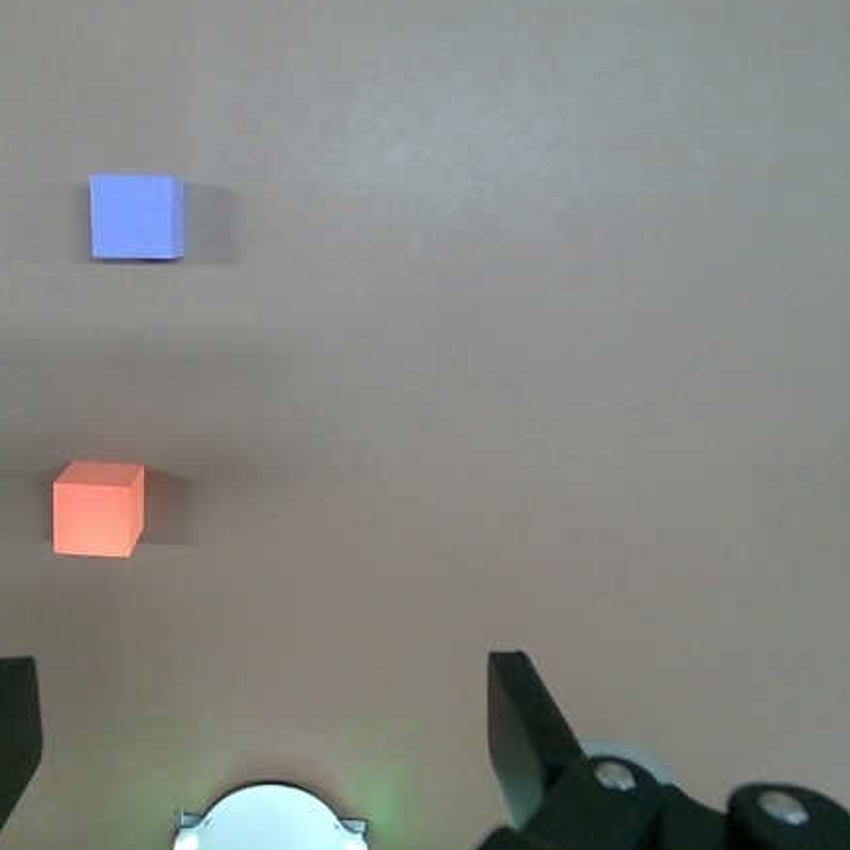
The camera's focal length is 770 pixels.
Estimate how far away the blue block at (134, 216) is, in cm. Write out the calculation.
Actual size: about 6.7 cm
Edges: (91, 216), (182, 216)
Size in pixels = 182 - 91 = 91 px
Distance from the camera = focal length * actual size / size in pixels = 770 * 6.7 / 91 = 56.7 cm
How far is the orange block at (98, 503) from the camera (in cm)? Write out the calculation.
Actual size: about 7.7 cm
Edges: (98, 462), (98, 555)
Size in pixels = 555 - 462 = 93 px
Distance from the camera = focal length * actual size / size in pixels = 770 * 7.7 / 93 = 63.8 cm
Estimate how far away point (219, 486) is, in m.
0.670
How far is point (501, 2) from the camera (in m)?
0.587
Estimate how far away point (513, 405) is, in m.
0.655
